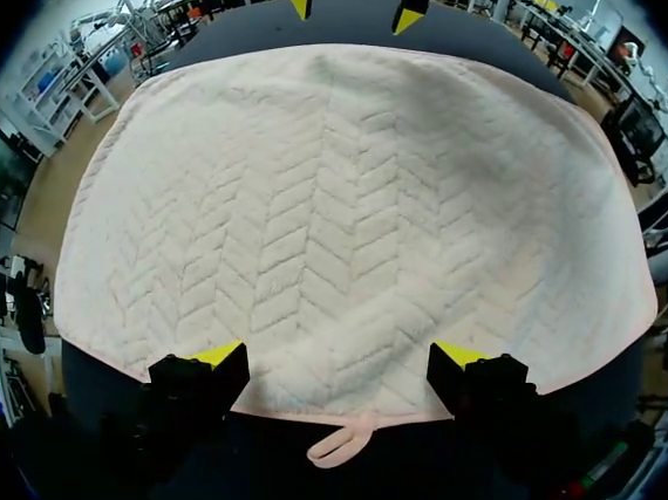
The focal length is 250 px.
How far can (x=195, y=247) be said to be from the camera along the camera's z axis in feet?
0.451

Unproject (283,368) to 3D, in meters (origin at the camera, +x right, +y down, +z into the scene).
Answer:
(-0.026, 0.061, 0.116)

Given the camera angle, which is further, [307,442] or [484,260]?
[484,260]

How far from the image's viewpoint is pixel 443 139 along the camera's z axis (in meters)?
0.154

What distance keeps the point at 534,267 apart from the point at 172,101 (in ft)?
1.155

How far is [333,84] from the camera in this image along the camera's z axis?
0.173 meters

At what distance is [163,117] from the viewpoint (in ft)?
0.580

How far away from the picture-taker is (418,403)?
109mm

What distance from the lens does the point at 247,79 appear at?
0.184 meters

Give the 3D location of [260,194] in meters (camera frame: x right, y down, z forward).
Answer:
(-0.045, -0.034, 0.145)

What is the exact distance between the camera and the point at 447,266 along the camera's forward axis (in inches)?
5.11

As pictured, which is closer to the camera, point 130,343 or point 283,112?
point 130,343

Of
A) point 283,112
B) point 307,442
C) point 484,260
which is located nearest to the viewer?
point 307,442

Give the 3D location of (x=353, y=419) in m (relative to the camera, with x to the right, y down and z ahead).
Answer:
(0.010, 0.088, 0.107)

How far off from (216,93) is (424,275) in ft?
0.768

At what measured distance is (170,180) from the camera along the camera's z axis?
0.153 m

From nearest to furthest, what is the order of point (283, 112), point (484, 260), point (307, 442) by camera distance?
point (307, 442) → point (484, 260) → point (283, 112)

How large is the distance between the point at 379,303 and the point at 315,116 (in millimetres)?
135

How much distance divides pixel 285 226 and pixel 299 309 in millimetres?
47

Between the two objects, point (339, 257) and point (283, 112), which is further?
point (283, 112)

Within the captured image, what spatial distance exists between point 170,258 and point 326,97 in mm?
162

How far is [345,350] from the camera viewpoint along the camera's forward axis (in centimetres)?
11.8

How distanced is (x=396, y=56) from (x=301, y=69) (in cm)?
9.7
